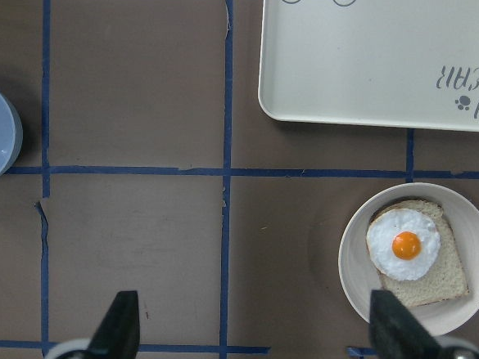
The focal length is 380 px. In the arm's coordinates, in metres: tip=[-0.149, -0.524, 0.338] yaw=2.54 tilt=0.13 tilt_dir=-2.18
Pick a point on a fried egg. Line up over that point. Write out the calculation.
Fried egg: pixel (404, 235)
Going straight down, the gripper lands at: (233, 212)
Error right in the picture ≈ 0.211 m
Error up in the picture ≈ -0.031 m
Picture right, in the arm's axes = (cos(yaw), sin(yaw)) = (cos(2.54), sin(2.54)) = (-0.824, 0.566)
Picture up, in the arm's axes = (-sin(yaw), cos(yaw)) = (-0.566, -0.824)
Move = error right × picture right + error up × picture up = 0.211 × (-0.824, 0.566) + (-0.031) × (-0.566, -0.824) = (-0.156, 0.145) m
New position = tip + move = (-0.149, -0.524) + (-0.156, 0.145) = (-0.305, -0.379) m
Distance to move = √((-0.156)² + 0.145²) = 0.213 m
Lined up already (within 0.02 m)? 0.213 ≥ 0.02, so no
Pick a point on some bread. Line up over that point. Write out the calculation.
Bread: pixel (444, 283)
Going straight down, the gripper lands at: (233, 212)
Error right in the picture ≈ 0.267 m
Error up in the picture ≈ -0.094 m
Picture right, in the arm's axes = (cos(yaw), sin(yaw)) = (cos(2.54), sin(2.54)) = (-0.824, 0.566)
Picture up, in the arm's axes = (-sin(yaw), cos(yaw)) = (-0.566, -0.824)
Move = error right × picture right + error up × picture up = 0.267 × (-0.824, 0.566) + (-0.094) × (-0.566, -0.824) = (-0.167, 0.229) m
New position = tip + move = (-0.149, -0.524) + (-0.167, 0.229) = (-0.316, -0.295) m
Distance to move = √((-0.167)² + 0.229²) = 0.283 m
Lined up already (within 0.02 m)? 0.283 ≥ 0.02, so no
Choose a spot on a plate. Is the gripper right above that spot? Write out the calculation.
Plate: pixel (440, 317)
Going straight down, the gripper lands at: (233, 212)
Error right in the picture ≈ 0.265 m
Error up in the picture ≈ -0.140 m
Picture right, in the arm's axes = (cos(yaw), sin(yaw)) = (cos(2.54), sin(2.54)) = (-0.824, 0.566)
Picture up, in the arm's axes = (-sin(yaw), cos(yaw)) = (-0.566, -0.824)
Move = error right × picture right + error up × picture up = 0.265 × (-0.824, 0.566) + (-0.140) × (-0.566, -0.824) = (-0.139, 0.265) m
New position = tip + move = (-0.149, -0.524) + (-0.139, 0.265) = (-0.288, -0.259) m
Distance to move = √((-0.139)² + 0.265²) = 0.299 m
Lined up (within 0.02 m)? 0.299 ≥ 0.02, so no
